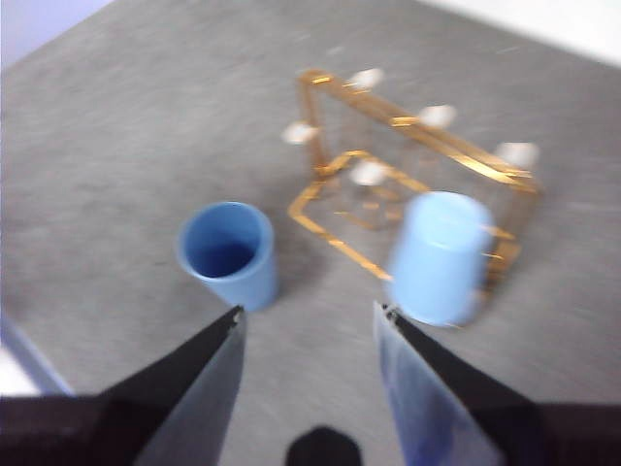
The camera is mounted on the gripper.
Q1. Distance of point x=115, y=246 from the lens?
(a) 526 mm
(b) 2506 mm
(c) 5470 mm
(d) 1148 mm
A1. a

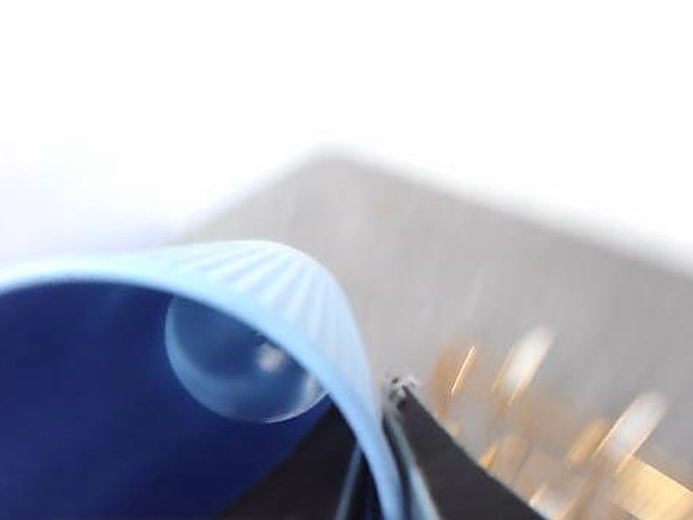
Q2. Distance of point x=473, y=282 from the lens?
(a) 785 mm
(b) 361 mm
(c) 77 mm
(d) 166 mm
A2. a

